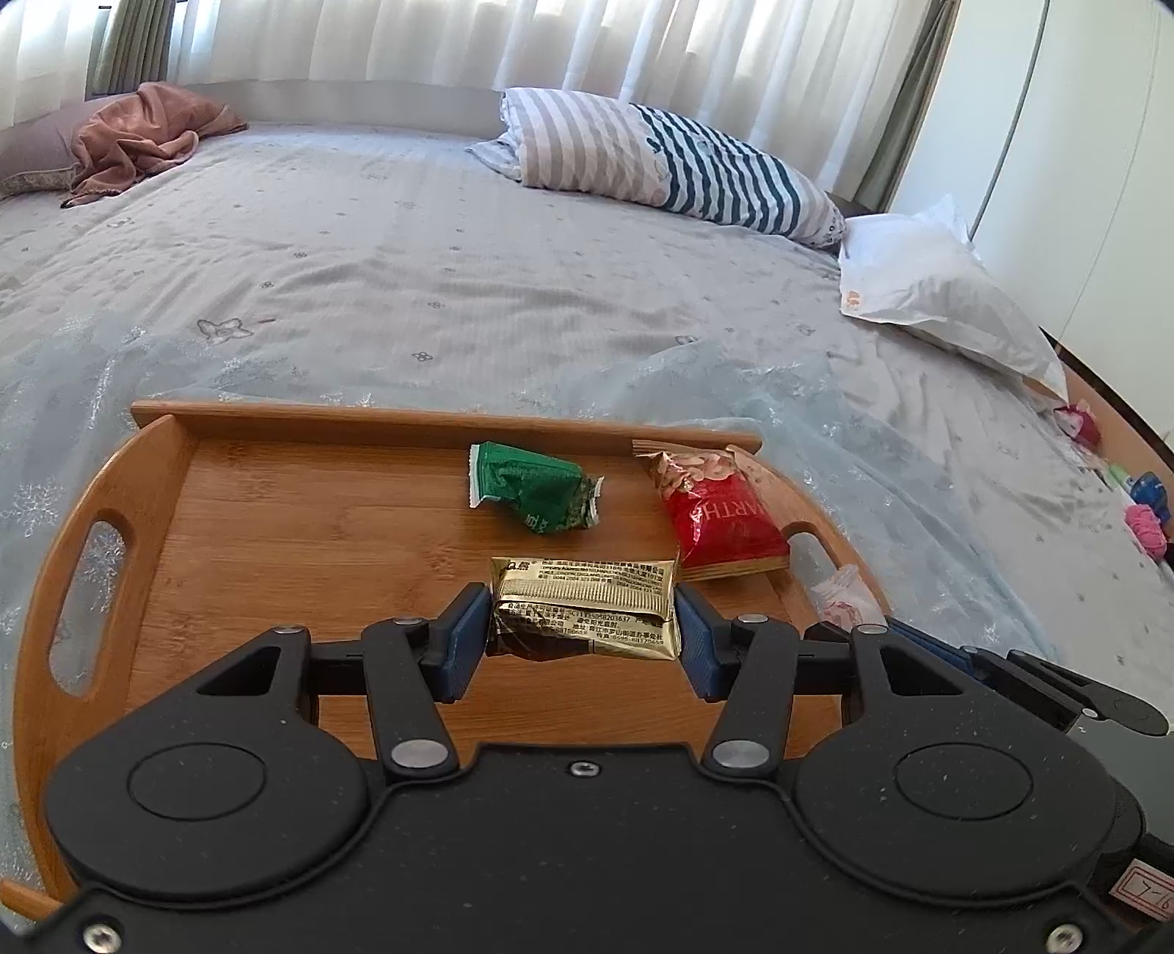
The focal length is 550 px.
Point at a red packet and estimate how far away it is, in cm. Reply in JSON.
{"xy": [716, 511], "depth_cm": 25.7}
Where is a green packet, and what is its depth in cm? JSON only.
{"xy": [533, 494], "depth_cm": 24.9}
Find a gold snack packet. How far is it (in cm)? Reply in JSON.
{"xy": [585, 607], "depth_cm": 13.9}
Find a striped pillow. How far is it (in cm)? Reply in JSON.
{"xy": [661, 169], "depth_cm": 103.0}
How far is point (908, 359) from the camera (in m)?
0.745
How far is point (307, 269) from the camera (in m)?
0.432
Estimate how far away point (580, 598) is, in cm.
14.1
